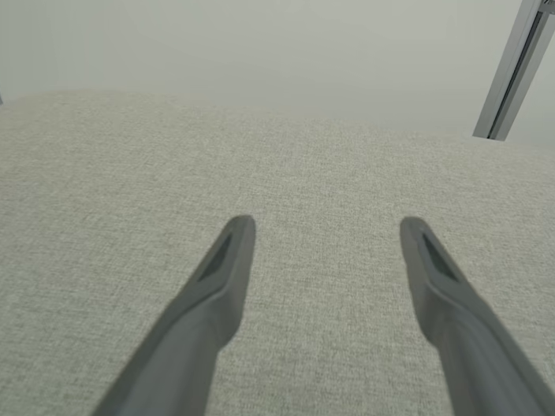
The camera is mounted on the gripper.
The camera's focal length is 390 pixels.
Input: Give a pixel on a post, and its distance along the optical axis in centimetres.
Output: (527, 47), 60.0 centimetres
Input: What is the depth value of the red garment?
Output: not in view
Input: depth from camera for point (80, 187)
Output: about 28.5 centimetres
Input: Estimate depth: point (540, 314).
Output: about 19.3 centimetres
